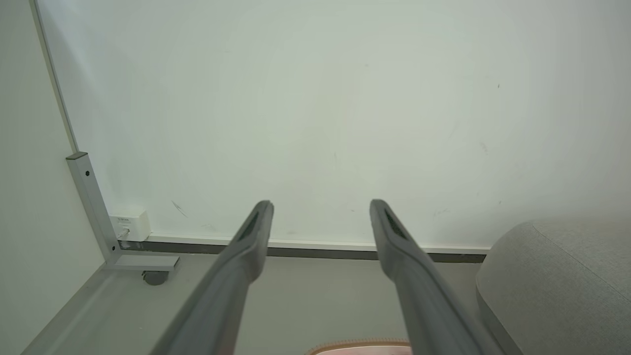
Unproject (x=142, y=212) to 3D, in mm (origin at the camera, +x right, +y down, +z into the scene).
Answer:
(-525, 72, 709)

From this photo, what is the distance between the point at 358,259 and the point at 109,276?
76.1 cm

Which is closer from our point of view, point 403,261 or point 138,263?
point 403,261

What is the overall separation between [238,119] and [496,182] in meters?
0.785

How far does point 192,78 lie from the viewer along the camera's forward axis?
57.5cm

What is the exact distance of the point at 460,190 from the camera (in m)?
0.740

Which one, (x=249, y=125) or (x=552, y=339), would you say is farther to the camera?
(x=249, y=125)

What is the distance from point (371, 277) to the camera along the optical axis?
785 millimetres

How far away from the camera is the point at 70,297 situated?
515 millimetres

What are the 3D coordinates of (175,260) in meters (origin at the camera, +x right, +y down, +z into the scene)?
(-0.397, 0.201, 0.666)

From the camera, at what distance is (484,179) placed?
28.56 inches

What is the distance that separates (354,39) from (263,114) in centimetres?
28.1

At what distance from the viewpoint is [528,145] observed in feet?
2.234

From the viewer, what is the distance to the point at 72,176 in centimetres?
51.5

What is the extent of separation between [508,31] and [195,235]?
40.68 inches

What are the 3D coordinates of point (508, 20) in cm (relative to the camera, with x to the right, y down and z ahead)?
(45.8, -40.0, 54.0)

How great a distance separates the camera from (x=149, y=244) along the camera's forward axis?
0.752 meters

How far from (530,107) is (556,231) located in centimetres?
35.3

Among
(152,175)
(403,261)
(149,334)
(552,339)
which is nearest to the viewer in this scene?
(403,261)

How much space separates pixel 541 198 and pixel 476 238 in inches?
9.37

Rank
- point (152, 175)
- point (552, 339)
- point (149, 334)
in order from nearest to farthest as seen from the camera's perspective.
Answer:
point (552, 339), point (149, 334), point (152, 175)

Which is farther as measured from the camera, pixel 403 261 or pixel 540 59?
pixel 540 59

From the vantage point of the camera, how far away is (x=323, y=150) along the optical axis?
26.31 inches
